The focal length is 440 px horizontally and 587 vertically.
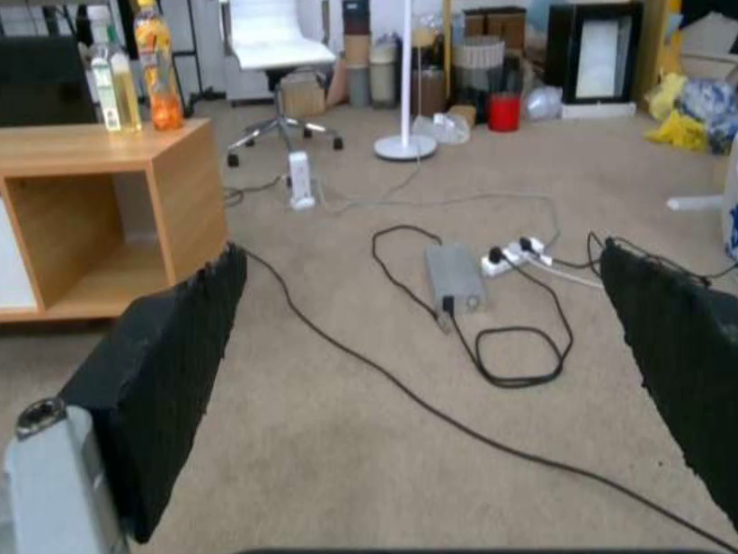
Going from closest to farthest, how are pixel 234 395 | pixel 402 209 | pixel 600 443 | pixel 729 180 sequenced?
1. pixel 600 443
2. pixel 234 395
3. pixel 729 180
4. pixel 402 209

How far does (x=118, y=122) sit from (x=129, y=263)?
24.4 centimetres

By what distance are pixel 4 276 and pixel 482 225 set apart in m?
1.292

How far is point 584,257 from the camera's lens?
4.276 ft

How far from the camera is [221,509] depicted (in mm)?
733

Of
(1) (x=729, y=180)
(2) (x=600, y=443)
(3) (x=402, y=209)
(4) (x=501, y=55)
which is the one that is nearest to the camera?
(2) (x=600, y=443)

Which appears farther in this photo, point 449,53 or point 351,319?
point 449,53

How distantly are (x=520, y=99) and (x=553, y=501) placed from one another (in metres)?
2.351

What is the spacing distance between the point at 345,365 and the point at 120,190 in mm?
662

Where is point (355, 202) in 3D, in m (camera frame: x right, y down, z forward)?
(-0.051, -0.224, 1.760)

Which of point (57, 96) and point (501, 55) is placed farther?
point (501, 55)

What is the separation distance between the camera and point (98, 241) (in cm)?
107.3

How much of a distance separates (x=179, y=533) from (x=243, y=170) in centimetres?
161.9

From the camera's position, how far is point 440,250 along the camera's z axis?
1.274 meters

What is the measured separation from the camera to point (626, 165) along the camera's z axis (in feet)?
6.369

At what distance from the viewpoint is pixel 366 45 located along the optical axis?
309.9 cm

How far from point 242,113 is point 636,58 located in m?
2.744

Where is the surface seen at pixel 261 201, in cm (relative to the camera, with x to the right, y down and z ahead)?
(-43.7, -23.1, 181.1)

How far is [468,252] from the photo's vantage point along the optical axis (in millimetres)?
1269

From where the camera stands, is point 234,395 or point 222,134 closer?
point 234,395

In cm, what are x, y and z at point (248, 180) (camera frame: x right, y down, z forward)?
(-55.0, -33.5, 204.0)

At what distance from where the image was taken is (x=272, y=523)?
0.706m

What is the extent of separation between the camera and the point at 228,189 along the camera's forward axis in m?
1.944
